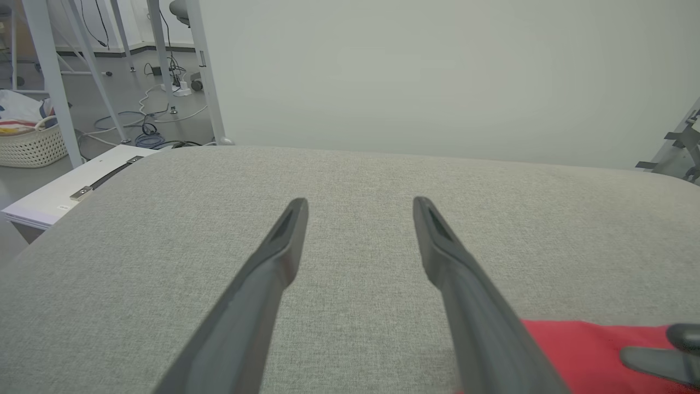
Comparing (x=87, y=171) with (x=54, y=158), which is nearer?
(x=87, y=171)

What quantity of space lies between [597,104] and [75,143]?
1.52 m

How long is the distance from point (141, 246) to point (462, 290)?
30.7 centimetres

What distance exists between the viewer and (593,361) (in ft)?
0.63

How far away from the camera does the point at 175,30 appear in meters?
2.17

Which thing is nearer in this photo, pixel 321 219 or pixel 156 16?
pixel 321 219

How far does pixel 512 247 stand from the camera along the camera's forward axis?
28.2 centimetres

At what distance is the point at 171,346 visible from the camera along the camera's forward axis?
0.19m

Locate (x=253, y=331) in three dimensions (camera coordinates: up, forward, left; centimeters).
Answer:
(-3.4, 6.2, 2.3)

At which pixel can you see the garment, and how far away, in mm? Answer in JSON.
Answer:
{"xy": [574, 349], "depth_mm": 201}

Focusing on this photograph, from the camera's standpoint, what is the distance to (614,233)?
1.022ft

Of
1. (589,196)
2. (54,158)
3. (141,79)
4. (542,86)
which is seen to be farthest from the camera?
(141,79)

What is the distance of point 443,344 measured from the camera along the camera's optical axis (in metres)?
0.20

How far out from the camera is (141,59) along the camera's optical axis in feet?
7.54

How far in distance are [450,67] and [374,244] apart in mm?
482

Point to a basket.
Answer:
(27, 145)

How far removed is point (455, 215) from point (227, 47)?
57.9 centimetres

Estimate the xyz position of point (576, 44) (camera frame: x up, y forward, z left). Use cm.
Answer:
(30.0, 53.3, -47.7)

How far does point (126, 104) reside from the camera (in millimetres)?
1515
